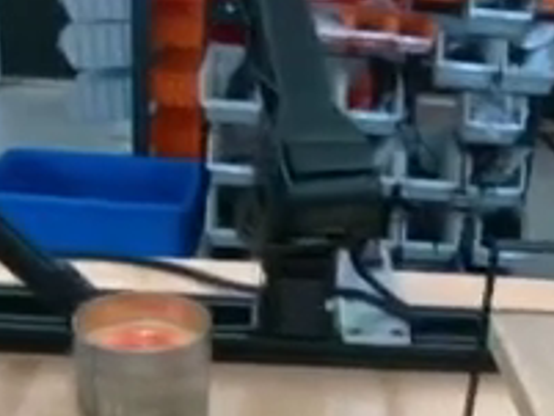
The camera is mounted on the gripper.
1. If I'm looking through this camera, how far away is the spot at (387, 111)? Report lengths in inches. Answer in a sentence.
The distance from the camera to the spot at (387, 111) is 86.7 inches.
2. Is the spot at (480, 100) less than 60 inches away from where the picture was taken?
No
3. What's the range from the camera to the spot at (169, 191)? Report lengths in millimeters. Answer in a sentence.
The distance between the lens and the spot at (169, 191) is 2510 millimeters.
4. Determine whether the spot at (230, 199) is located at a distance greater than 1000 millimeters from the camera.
Yes
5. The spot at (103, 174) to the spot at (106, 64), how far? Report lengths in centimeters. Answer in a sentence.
The vector from the spot at (103, 174) to the spot at (106, 64) has a length of 37.9 centimeters.
